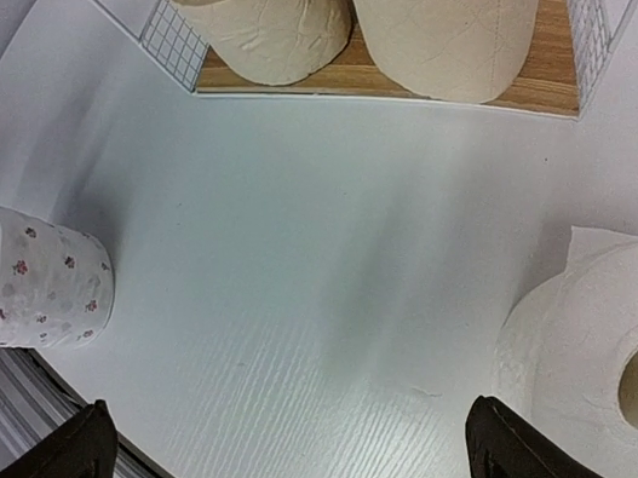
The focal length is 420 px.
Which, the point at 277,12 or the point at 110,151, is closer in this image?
the point at 277,12

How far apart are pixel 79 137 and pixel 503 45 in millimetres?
386

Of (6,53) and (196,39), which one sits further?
(6,53)

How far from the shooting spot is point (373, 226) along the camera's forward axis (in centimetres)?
26.3

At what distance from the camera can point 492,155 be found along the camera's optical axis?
0.249 meters

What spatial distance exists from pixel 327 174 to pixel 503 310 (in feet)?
0.472

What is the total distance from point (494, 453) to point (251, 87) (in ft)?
0.951

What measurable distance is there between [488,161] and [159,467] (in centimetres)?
32.2

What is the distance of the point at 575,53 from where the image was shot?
0.238 m

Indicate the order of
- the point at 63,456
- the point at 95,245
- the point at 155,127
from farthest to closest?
the point at 155,127
the point at 95,245
the point at 63,456

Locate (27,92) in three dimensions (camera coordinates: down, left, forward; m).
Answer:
(-0.189, 0.379, 0.426)

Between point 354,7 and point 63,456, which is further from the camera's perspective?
point 354,7

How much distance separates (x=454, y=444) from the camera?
221 millimetres

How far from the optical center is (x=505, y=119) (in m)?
0.251

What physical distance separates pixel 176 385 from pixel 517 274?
0.244 meters

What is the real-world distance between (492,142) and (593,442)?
7.51 inches

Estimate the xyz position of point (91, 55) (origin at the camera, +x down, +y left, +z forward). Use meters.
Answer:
(-0.210, 0.259, 0.394)

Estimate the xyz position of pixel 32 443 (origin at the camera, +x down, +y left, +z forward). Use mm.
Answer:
(200, 268, 297)

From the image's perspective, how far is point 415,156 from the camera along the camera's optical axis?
264 mm

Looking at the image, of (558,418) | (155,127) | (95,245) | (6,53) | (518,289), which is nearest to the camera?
(558,418)

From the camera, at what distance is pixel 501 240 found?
0.238m

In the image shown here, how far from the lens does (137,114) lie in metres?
0.346

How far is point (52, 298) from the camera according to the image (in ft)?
0.832
